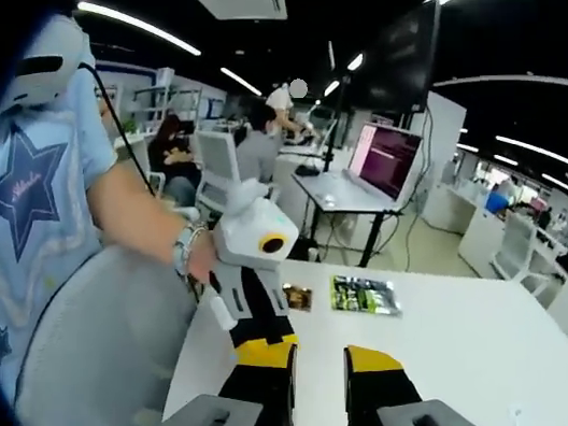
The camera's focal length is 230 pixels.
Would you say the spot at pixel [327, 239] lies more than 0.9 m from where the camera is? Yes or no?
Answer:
Yes
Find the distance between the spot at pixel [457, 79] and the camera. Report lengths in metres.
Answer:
2.44 m
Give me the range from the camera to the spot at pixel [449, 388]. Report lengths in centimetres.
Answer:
22 cm
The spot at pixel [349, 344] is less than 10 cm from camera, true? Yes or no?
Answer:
No
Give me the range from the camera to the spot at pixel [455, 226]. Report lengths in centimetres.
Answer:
288 cm
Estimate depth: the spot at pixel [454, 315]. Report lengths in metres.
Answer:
0.39 m
